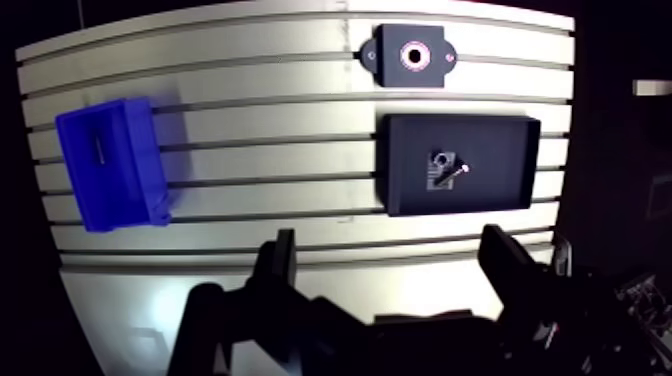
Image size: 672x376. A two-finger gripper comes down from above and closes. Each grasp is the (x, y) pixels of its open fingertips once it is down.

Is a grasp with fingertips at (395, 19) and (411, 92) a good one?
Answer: Yes

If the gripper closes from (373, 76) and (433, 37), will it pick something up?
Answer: No

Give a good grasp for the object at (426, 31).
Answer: [[400, 19], [401, 92]]

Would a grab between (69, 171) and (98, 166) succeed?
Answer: Yes

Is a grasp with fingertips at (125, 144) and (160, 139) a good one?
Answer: Yes

